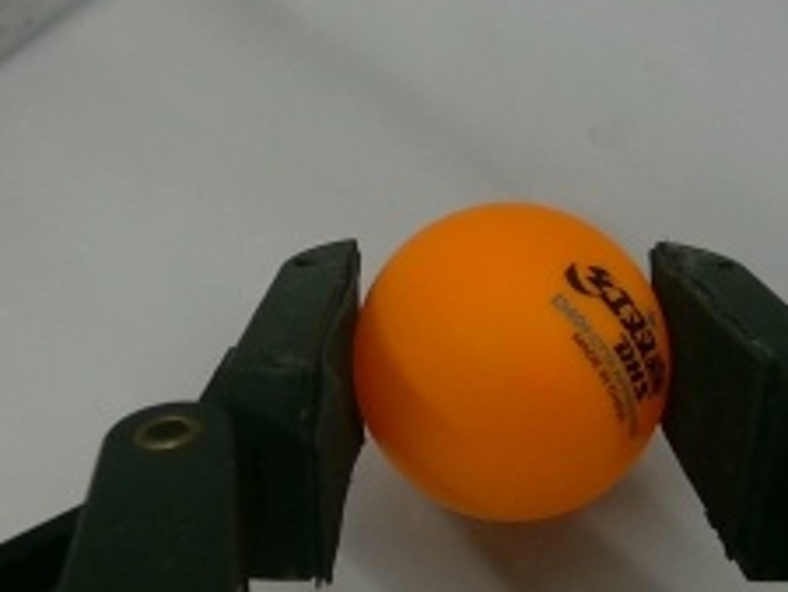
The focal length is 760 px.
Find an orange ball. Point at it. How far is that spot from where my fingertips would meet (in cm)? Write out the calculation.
Where the fingertips would meet: pixel (504, 302), depth ≈ 11.2 cm
Orange ball: pixel (509, 352), depth ≈ 7.0 cm
Forward = object depth − fingertip depth = 7.0 − 11.2 = -4.2 cm
Right of the fingertips ≈ -0.3 cm
Down from the fingertips ≈ 0.2 cm
Distance = √(forward² + right² + down²) = √((-4.2)² + (-0.3)² + 0.2²) = 4.2 cm
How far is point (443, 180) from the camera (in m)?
0.145
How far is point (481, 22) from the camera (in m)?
0.163
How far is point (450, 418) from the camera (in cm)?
7.3
